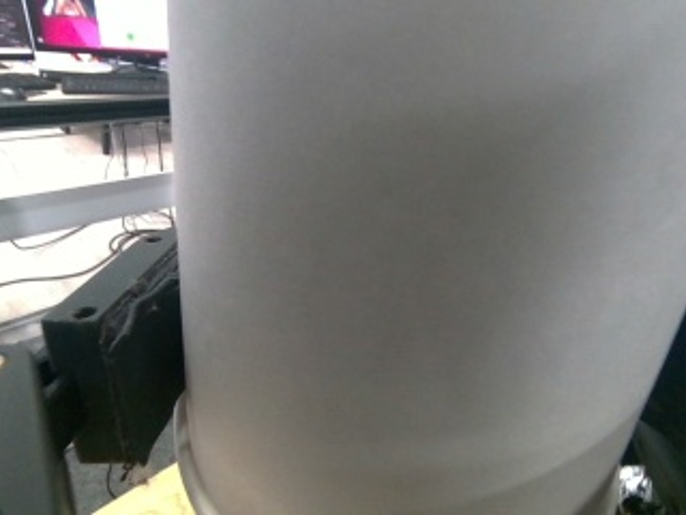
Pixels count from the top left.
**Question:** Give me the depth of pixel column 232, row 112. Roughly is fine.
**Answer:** 5 cm

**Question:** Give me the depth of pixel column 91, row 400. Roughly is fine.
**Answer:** 7 cm

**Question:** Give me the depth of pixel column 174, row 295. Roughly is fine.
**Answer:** 8 cm

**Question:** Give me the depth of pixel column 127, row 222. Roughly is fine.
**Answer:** 219 cm

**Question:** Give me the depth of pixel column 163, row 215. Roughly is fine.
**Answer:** 226 cm

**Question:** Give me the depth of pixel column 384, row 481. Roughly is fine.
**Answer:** 6 cm

